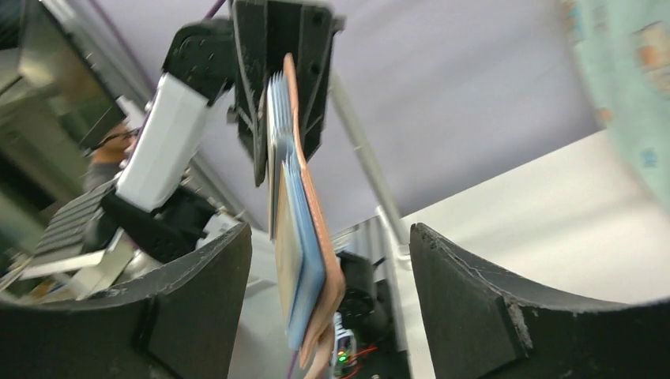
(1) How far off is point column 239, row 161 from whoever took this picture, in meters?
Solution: 0.762
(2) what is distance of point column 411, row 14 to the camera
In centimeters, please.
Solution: 60.0
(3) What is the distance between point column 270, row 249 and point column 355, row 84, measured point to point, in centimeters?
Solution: 37.1
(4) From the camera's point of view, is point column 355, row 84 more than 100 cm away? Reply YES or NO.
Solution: NO
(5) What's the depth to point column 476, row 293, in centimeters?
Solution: 8.1
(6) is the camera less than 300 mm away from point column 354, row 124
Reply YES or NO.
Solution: NO
